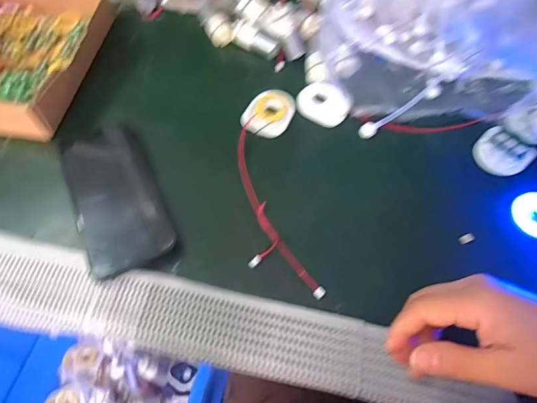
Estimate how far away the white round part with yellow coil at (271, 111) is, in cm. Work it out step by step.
Opposite edges: (284, 91), (255, 134)
Real size across the view ≈ 5.9 cm
Size in the image = √((284 − 255)² + (134 − 91)²) = 52 px
Focal length ≈ 400 px
Depth = focal length × real size / size in the image = 400 × 5.9 / 52 = 45.4 cm
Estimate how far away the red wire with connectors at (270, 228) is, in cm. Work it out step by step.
Opposite edges: (248, 118), (321, 299)
Real size across the view ≈ 19.2 cm
Size in the image = √((321 − 248)² + (299 − 118)²) = 195 px
Depth = focal length × real size / size in the image = 400 × 19.2 / 195 = 39.4 cm
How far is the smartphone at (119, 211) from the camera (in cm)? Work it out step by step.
Opposite edges: (93, 132), (139, 267)
Real size across the view ≈ 13.9 cm
Size in the image = √((139 − 93)² + (267 − 132)²) = 143 px
Depth = focal length × real size / size in the image = 400 × 13.9 / 143 = 38.9 cm
